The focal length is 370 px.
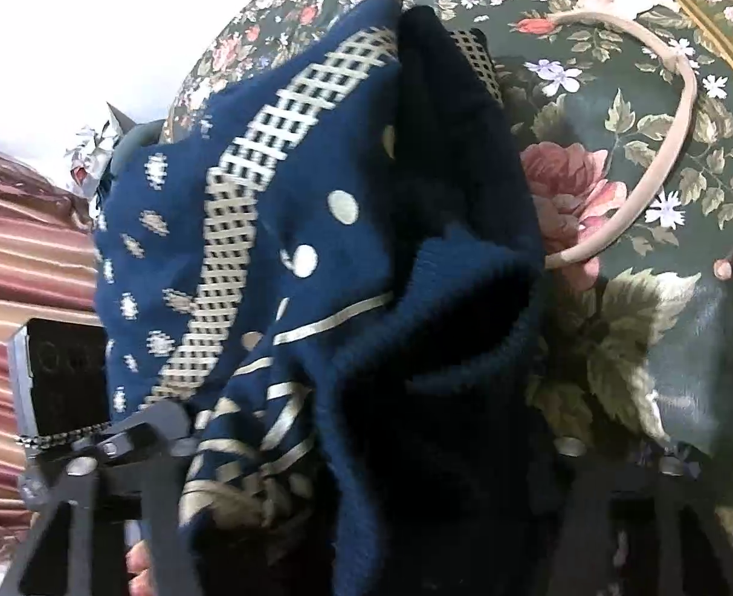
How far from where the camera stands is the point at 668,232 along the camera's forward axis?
78mm

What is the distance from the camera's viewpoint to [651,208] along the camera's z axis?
0.083 m

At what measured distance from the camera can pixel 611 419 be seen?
8.5 cm

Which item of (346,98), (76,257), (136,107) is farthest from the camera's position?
(76,257)

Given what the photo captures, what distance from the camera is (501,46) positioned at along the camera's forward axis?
0.430ft

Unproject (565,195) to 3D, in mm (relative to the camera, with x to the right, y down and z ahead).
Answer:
(65, -33, 106)

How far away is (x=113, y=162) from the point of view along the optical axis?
131.7 cm

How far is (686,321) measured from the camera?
71 millimetres

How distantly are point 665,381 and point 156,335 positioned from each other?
156mm

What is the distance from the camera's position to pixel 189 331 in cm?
11.1

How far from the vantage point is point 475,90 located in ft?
0.323

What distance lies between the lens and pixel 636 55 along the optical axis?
9.3 centimetres

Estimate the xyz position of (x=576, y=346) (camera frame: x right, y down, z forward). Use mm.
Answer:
(63, 15, 98)

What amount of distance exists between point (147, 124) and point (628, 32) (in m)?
1.808

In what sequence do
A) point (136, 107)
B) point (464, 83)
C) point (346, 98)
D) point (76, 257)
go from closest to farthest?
point (346, 98), point (464, 83), point (136, 107), point (76, 257)

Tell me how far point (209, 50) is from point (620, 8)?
62.8 cm

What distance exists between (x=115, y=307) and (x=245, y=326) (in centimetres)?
5.3

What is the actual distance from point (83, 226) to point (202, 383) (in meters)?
2.300

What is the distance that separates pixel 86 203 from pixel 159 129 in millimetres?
884

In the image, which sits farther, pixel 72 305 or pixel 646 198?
pixel 72 305

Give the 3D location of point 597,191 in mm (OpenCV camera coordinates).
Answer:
(73, -33, 97)

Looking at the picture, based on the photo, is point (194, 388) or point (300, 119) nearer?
point (300, 119)
